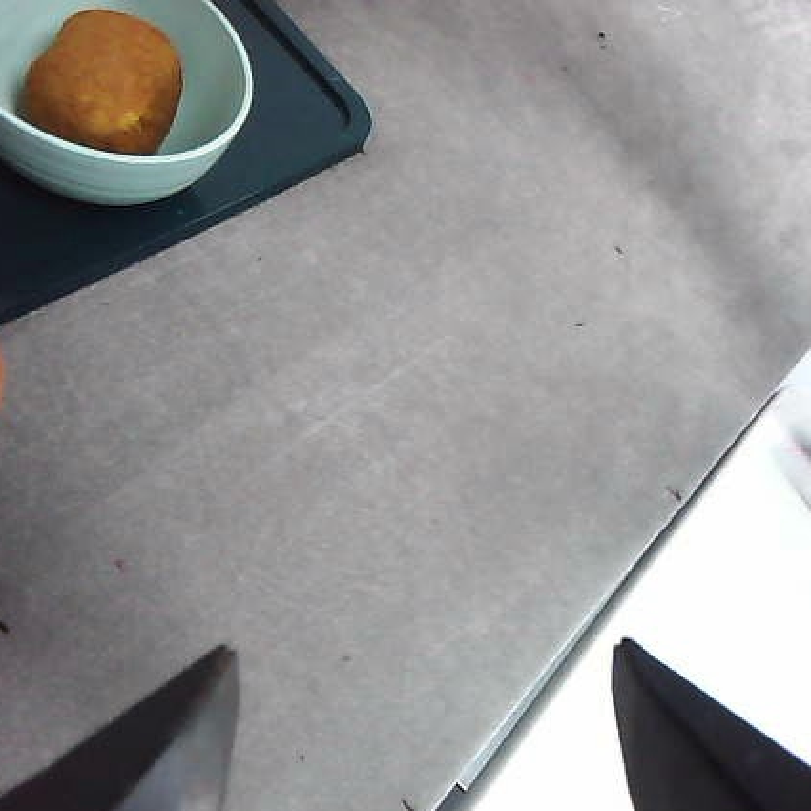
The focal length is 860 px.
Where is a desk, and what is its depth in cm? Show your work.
Position in the image: (378, 382)
Edge pixels: (128, 269), (559, 649)
Span in pixels = √((559 - 128)² + (649 - 269)²) = 575 px
Physical span ≈ 25.1 cm
Depth = focal length · physical span / span in pixels = 860 · 25.1 / 575 = 37.5 cm
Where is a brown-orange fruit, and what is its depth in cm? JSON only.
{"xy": [102, 81], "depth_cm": 35.0}
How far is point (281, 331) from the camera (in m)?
0.394
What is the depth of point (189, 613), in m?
0.321
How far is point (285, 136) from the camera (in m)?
0.444
